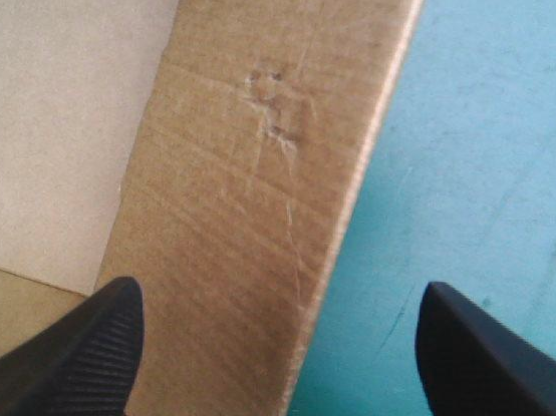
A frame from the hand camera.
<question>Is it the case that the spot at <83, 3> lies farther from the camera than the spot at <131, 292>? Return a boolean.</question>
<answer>true</answer>
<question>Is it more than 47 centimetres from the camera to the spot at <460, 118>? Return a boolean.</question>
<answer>false</answer>
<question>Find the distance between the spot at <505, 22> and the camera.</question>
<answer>20.1 centimetres</answer>
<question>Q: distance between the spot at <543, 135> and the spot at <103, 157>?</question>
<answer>18.7 centimetres</answer>
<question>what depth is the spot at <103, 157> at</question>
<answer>21.6 centimetres</answer>
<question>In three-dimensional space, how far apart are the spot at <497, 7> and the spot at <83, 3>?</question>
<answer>17.1 centimetres</answer>
